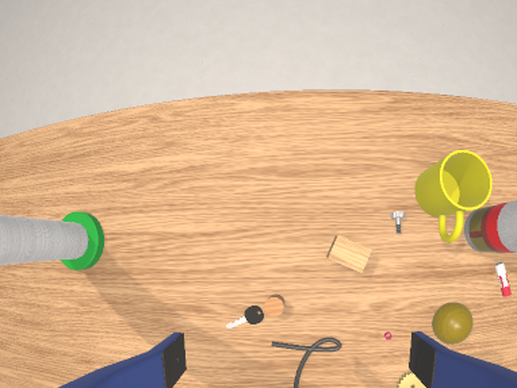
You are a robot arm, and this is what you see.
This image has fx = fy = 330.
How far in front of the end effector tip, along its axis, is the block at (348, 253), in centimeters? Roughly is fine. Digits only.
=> 25
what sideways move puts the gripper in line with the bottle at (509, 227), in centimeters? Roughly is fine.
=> 24 right
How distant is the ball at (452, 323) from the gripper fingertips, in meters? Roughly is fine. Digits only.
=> 0.30
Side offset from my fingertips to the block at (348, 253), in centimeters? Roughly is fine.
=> 7 right
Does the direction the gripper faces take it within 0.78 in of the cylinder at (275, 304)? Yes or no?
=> No
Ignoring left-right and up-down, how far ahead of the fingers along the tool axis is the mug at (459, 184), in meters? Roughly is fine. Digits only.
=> 0.27
